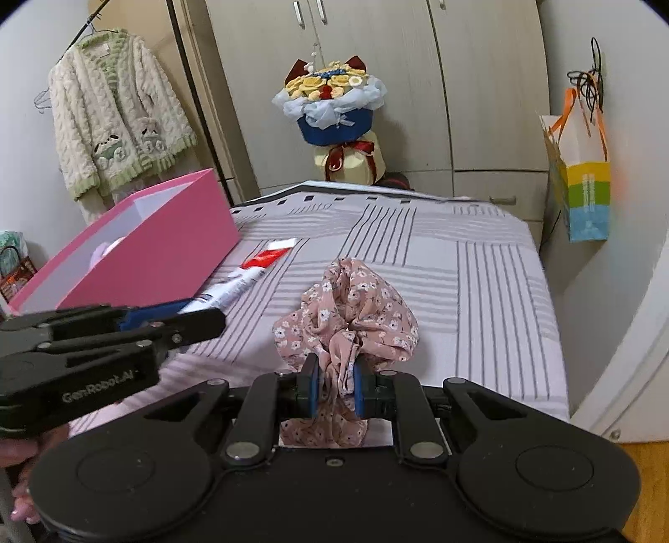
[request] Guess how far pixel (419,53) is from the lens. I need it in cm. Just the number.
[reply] 69.8
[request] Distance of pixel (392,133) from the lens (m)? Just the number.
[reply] 0.890
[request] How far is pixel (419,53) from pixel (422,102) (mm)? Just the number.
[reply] 164
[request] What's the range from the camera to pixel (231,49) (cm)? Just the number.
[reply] 78.0
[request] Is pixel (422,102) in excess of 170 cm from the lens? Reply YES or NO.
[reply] NO
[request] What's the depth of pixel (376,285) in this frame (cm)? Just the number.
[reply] 15.5
